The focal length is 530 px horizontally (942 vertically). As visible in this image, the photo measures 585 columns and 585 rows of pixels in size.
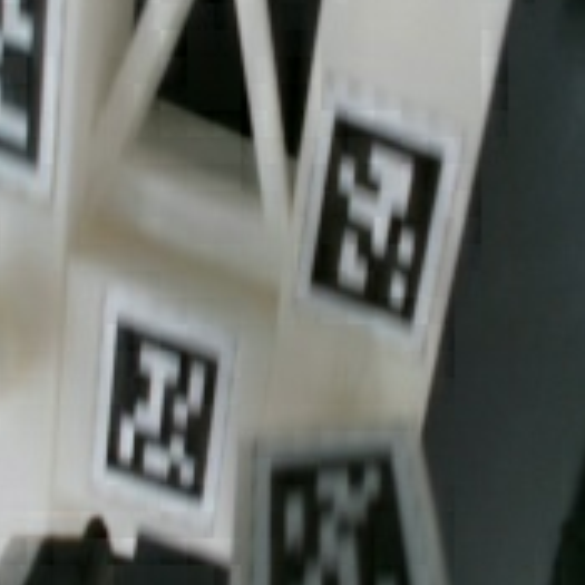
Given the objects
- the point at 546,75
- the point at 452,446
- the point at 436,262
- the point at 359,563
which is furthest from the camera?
the point at 452,446

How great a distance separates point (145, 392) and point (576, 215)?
6.42 inches

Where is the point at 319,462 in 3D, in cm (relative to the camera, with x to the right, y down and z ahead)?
(0.4, 1.5, 8.3)

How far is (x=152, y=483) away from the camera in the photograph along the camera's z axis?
0.11m

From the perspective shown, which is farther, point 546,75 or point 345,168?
point 546,75

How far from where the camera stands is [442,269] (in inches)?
3.82

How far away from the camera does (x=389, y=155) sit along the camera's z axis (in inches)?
3.70

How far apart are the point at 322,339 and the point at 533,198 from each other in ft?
0.42

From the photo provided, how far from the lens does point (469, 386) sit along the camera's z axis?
0.681ft

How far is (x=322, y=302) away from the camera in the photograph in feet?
0.33

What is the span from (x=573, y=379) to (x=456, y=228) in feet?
0.45

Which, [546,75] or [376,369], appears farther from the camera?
[546,75]

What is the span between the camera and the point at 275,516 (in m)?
0.08

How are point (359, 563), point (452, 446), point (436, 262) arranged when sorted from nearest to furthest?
point (359, 563) < point (436, 262) < point (452, 446)

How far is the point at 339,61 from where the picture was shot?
0.09 meters

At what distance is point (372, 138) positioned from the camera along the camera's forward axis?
3.68 inches

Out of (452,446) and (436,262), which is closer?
(436,262)

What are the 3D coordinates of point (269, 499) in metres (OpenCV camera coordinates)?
(-0.004, 0.018, 0.080)

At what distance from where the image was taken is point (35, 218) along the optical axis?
9.8 cm

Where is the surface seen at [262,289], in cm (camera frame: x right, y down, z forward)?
(-0.6, 0.0, 10.7)

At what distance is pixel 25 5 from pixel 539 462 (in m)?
0.20
